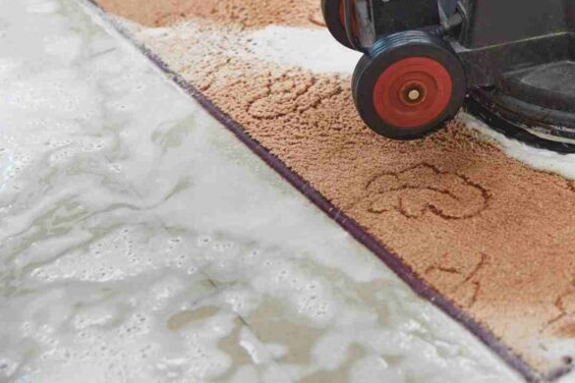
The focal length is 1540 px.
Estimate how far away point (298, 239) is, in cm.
190.6
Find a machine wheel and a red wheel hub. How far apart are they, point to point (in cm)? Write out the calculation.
Machine wheel: pixel (408, 85), depth ≈ 199.6 cm
Red wheel hub: pixel (412, 92), depth ≈ 200.0 cm
Offset across the image ≈ 1.1 cm
Depth offset = 200.0 − 199.6 = 0.4 cm
Total distance = √(offset across the image² + depth offset²) = √(1.1² + 0.4²) = 1.2 cm
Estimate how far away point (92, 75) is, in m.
2.272
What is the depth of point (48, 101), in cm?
221.1
